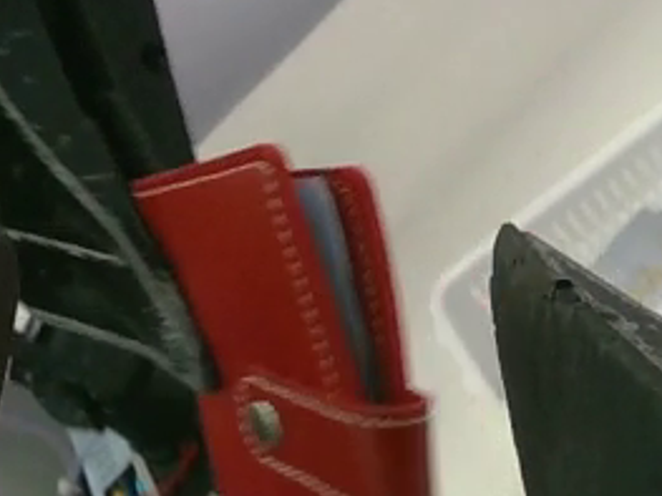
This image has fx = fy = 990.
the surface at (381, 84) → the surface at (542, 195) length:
198 mm.
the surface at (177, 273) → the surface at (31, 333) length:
371 mm.
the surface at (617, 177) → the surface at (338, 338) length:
407 mm.
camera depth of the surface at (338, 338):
177 mm.
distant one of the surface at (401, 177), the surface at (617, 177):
The surface at (401, 177).
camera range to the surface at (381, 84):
759 mm.
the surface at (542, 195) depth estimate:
609 mm.
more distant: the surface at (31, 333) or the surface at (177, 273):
The surface at (31, 333).
